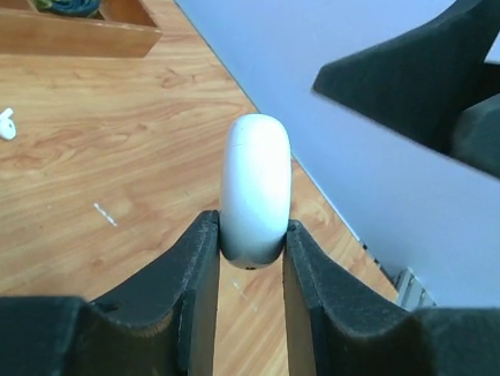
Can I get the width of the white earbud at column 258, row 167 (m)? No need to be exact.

To fit around the white earbud at column 258, row 167, the fingers should spread 0.02 m.

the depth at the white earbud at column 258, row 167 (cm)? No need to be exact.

Measured from the camera, the white earbud at column 258, row 167 is 12 cm away.

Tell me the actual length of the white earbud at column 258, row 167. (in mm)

A ruler laid along the white earbud at column 258, row 167 would read about 45 mm.

